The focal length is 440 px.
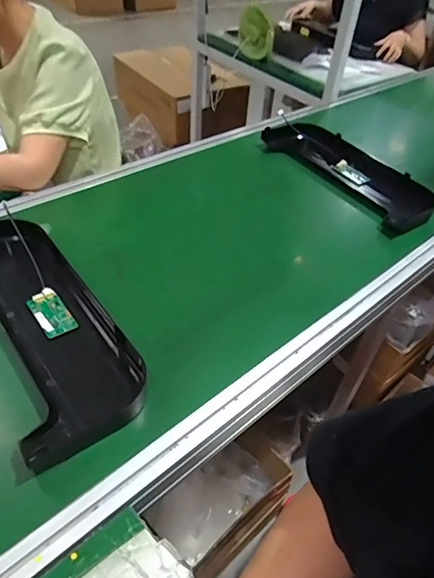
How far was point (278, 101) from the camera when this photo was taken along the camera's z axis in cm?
237.4

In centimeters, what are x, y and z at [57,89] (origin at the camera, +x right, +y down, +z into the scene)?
(-32.6, -40.8, 95.7)

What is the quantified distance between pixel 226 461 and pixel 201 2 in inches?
71.29

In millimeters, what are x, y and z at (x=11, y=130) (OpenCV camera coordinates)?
(-507, -390, 1152)

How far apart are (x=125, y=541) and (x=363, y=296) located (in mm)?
567

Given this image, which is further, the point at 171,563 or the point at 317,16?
the point at 317,16

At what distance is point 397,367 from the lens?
1.341m

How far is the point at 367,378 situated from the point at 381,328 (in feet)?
0.652

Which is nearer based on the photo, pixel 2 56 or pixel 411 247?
pixel 411 247

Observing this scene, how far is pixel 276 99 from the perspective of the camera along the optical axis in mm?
2377

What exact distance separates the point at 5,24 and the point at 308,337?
878mm

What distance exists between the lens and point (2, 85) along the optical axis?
1.071 metres

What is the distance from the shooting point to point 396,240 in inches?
37.93

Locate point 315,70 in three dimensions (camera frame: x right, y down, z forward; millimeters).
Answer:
(376, -824, 1695)

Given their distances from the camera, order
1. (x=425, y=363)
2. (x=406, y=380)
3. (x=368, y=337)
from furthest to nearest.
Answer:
(x=425, y=363) → (x=406, y=380) → (x=368, y=337)

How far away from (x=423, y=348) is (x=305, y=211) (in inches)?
23.87

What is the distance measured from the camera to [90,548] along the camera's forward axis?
0.491 metres

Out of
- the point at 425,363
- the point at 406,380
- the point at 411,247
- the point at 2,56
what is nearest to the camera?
the point at 411,247

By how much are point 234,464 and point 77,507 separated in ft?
2.370

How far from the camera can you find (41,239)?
0.828 m

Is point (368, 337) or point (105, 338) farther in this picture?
point (368, 337)

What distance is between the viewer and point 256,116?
2.471m

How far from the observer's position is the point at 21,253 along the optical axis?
0.854 meters
